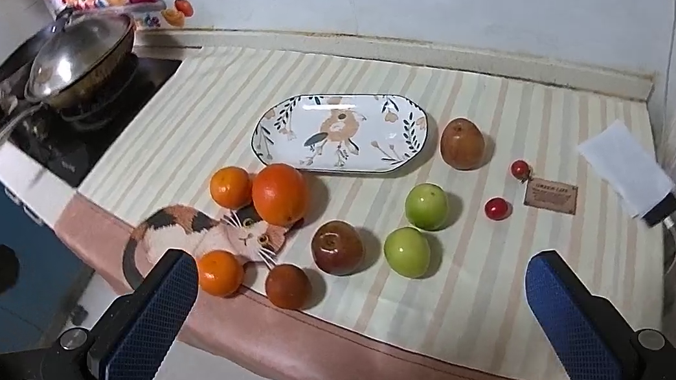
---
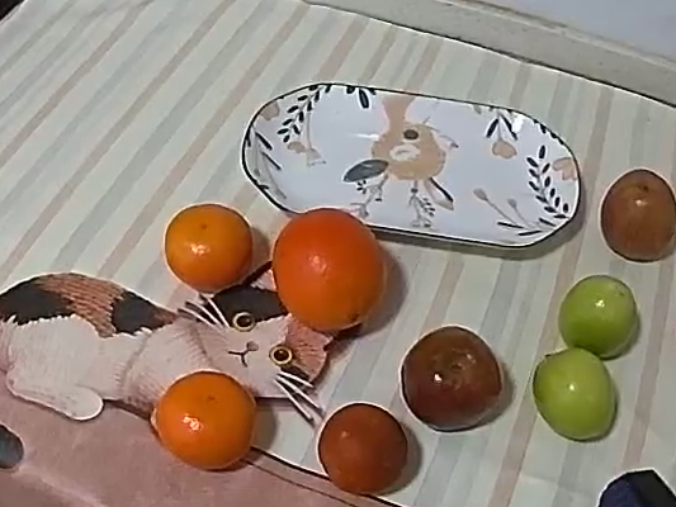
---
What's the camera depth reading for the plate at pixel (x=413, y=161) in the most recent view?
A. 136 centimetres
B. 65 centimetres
B. 65 centimetres
